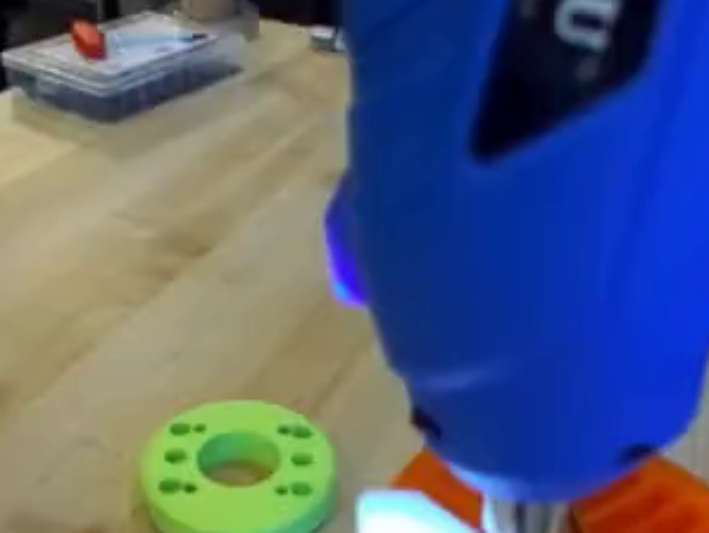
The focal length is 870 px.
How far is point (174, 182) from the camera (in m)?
0.664
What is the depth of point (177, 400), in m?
0.455
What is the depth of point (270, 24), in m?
0.998
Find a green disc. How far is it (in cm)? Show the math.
Position in the image: (239, 460)
Edge pixels: (141, 478), (334, 478)
Size in the image = 334 - 141 = 193 px
Actual size ≈ 8.5 cm
Distance = focal length × actual size / size in the image = 870 × 8.5 / 193 = 38.3 cm
